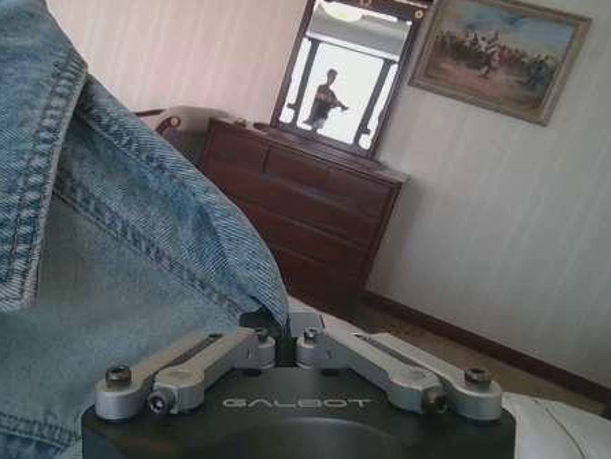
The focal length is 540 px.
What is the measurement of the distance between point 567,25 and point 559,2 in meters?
0.139

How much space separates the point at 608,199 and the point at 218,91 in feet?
8.073

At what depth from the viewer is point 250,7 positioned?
343.8 cm

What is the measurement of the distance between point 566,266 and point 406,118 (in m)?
1.270

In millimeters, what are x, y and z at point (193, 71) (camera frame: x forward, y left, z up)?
(3611, 776, 1096)

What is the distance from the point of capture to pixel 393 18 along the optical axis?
3197mm

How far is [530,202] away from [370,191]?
100.6 cm

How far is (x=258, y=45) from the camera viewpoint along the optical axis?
3472 millimetres

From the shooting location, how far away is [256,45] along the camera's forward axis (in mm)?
3475

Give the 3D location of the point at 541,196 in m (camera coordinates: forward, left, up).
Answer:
(3.245, -1.366, 0.197)

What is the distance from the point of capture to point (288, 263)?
10.208ft

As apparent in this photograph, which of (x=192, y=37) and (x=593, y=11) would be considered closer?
(x=593, y=11)

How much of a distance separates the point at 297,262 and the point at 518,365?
1498 millimetres

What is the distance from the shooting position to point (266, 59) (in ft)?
11.406

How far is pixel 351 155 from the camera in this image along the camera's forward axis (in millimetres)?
3346

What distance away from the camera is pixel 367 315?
339.7 cm

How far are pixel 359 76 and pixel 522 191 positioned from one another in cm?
118.4

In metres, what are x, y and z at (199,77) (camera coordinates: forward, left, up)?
(3.607, 0.736, 1.055)

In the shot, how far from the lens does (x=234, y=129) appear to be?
309.3 cm
